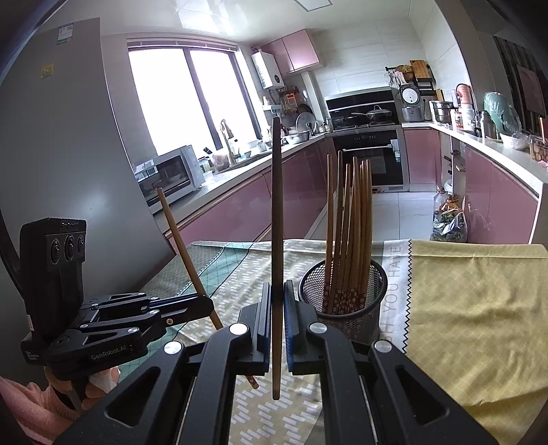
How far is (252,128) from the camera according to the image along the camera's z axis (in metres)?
2.288

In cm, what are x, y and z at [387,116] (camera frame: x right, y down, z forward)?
(125.6, -135.4, 183.3)

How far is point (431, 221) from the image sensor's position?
1474mm

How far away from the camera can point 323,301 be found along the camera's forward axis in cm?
22.6

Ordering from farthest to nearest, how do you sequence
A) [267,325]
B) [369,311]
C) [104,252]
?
1. [104,252]
2. [369,311]
3. [267,325]

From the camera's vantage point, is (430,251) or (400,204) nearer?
(430,251)

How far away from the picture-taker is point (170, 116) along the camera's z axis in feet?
4.386

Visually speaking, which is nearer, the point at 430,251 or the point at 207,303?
the point at 207,303

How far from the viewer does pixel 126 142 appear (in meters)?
0.971

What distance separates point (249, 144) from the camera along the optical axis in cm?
190.0

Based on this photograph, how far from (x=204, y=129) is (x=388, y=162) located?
194.2 cm

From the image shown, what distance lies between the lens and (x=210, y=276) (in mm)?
454

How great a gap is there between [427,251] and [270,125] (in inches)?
93.69

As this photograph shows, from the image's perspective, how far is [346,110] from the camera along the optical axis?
2.186m

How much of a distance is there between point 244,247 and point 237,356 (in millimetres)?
443

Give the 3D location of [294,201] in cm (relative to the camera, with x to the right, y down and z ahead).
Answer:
(14.8, -27.2, 158.6)

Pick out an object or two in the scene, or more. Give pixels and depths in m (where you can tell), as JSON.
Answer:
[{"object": "holder", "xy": [365, 324], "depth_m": 0.171}, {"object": "counter", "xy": [480, 308]}, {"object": "chopsticks", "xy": [353, 232], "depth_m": 0.213}]

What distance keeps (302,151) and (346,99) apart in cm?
127.0
